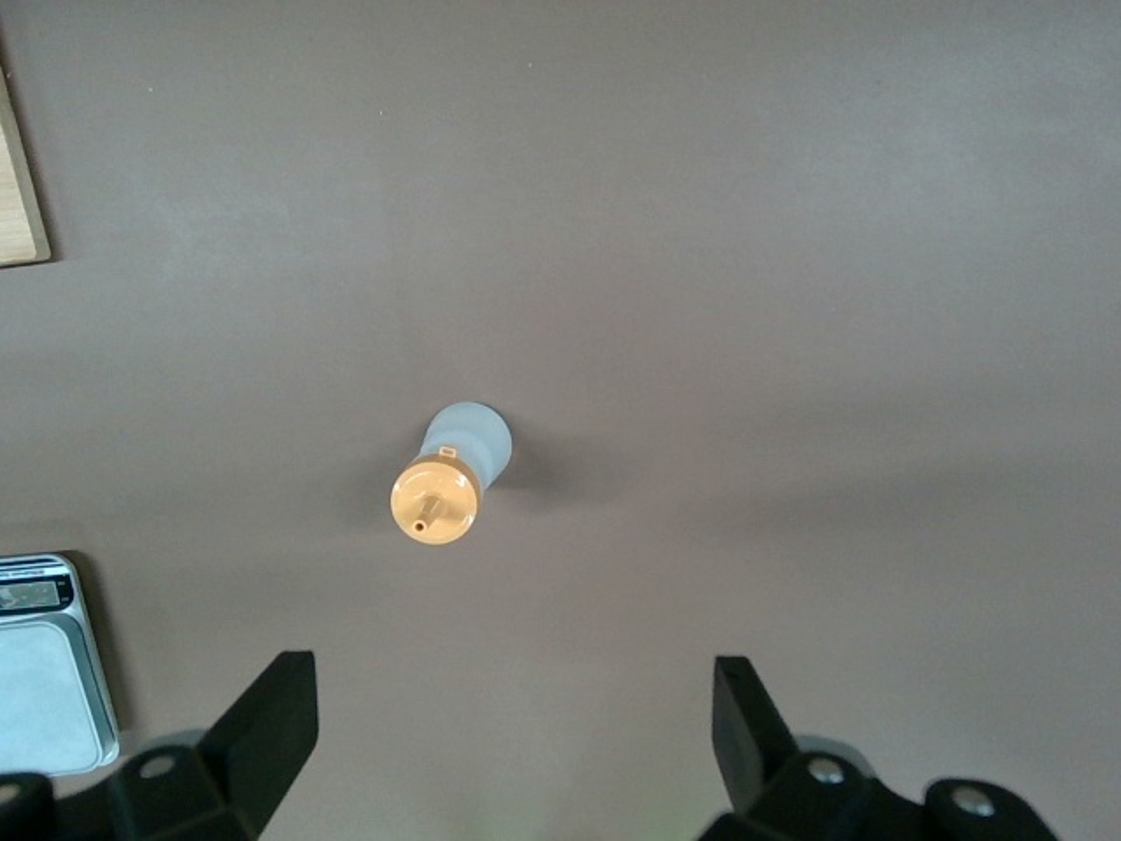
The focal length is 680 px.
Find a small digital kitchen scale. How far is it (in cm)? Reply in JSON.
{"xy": [56, 710], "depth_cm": 58.0}
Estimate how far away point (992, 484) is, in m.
0.557
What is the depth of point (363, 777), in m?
0.631
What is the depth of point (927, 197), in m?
0.511
